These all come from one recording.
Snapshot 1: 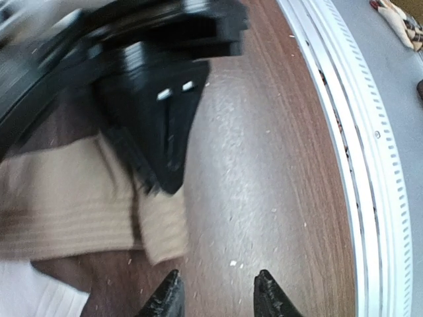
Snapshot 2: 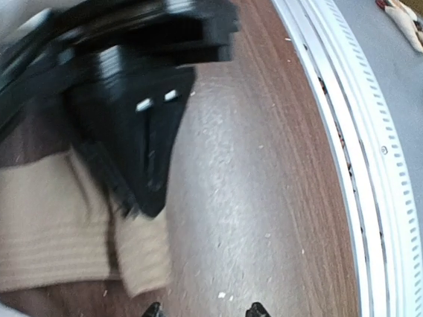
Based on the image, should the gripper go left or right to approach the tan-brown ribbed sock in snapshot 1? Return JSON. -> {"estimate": "left"}
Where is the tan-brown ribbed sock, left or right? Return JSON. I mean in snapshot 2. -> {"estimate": "left"}
